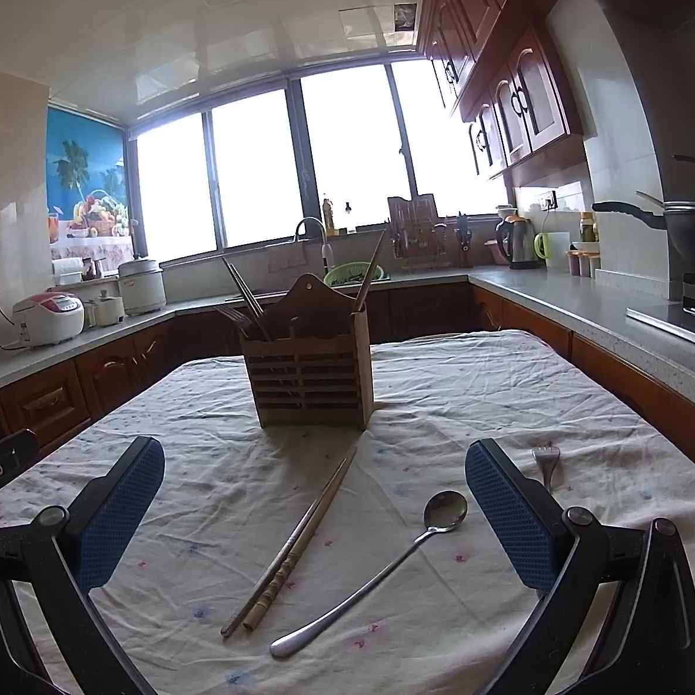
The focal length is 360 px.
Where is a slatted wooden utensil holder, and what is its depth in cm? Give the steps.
Position in the image: (306, 380)
Opposite edges: (301, 276), (310, 424)
Span in pixels = sqrt((310 - 301)^2 + (424 - 276)^2) = 148 px
Actual span: about 19.0 cm
Depth = focal length * actual span / span in pixels = 360 * 19.0 / 148 = 46.2 cm
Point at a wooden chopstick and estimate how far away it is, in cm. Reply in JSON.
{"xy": [267, 577], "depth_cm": 21.0}
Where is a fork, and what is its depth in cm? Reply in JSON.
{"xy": [545, 454], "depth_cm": 27.0}
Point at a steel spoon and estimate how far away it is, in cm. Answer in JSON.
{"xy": [446, 507], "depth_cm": 24.1}
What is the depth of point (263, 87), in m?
2.087
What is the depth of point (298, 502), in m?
0.298
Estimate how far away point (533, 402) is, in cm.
38.7
